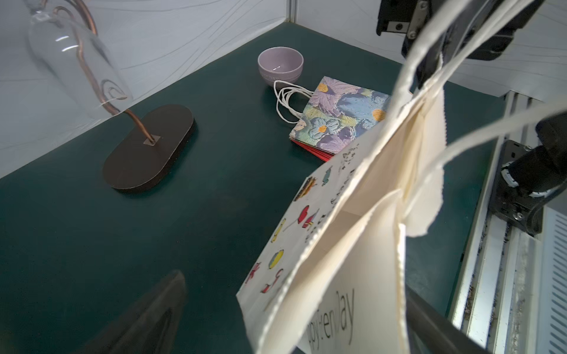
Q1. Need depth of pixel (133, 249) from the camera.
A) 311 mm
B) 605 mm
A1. A)

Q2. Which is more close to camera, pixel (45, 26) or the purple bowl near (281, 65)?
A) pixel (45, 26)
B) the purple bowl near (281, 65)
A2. A)

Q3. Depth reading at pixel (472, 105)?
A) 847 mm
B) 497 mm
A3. B)

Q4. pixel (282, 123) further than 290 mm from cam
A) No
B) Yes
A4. B)

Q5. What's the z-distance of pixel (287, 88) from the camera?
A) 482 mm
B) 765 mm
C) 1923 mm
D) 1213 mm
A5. A)

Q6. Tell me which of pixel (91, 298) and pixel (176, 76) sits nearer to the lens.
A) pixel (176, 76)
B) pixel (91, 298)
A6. B)

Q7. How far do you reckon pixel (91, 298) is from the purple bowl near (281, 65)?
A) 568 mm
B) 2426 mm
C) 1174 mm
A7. A)

